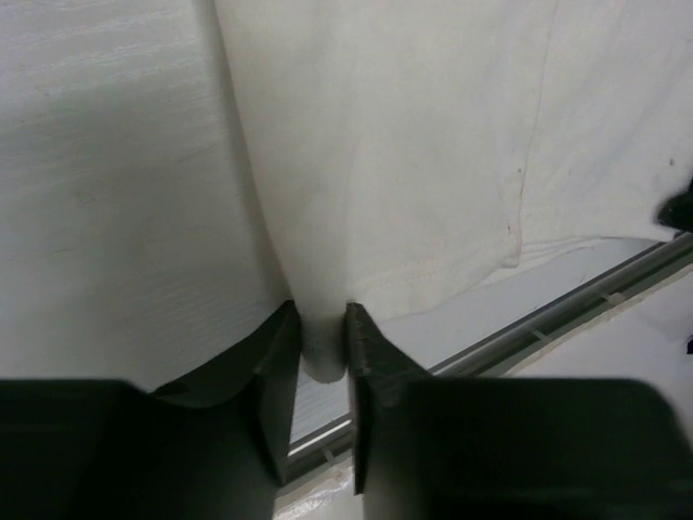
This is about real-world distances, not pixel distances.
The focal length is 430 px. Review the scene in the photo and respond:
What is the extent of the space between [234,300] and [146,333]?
28 millimetres

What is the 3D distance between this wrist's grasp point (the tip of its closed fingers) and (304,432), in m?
0.068

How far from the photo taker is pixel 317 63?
4.48 inches

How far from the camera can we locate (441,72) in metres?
0.132

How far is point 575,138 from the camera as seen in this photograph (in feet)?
0.571

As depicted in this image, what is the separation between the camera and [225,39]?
3.92 inches

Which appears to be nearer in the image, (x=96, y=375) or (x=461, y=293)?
(x=96, y=375)

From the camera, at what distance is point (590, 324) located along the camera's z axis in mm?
255

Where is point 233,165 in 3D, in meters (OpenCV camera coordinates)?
(-0.029, -0.027, 0.116)

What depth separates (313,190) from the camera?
0.131 meters

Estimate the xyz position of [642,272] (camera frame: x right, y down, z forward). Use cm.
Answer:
(19.0, 0.5, 26.3)

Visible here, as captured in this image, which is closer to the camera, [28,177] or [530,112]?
[28,177]

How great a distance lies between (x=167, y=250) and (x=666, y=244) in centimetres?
28.9

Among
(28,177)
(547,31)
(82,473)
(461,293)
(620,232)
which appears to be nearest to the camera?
(82,473)

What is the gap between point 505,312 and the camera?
0.698ft

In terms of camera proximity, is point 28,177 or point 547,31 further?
point 547,31

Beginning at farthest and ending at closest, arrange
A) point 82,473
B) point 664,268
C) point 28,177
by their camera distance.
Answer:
1. point 664,268
2. point 28,177
3. point 82,473

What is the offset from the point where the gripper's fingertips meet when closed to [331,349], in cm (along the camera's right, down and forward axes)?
(0.3, 1.6, 1.2)

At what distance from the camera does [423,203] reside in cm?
15.4

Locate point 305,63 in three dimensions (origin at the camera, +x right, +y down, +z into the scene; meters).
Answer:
(-0.009, -0.053, 0.112)

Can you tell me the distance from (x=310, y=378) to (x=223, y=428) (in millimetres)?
111

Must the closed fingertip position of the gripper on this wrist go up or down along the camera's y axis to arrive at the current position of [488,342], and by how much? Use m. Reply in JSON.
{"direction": "down", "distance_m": 0.024}

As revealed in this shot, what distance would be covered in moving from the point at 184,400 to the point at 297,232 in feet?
0.255

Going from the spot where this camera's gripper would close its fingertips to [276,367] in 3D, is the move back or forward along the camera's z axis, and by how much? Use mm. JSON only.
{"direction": "back", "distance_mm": 46}

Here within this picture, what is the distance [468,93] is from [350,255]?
6.7cm

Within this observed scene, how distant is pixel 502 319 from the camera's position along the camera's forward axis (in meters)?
0.215

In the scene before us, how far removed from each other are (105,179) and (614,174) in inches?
8.28
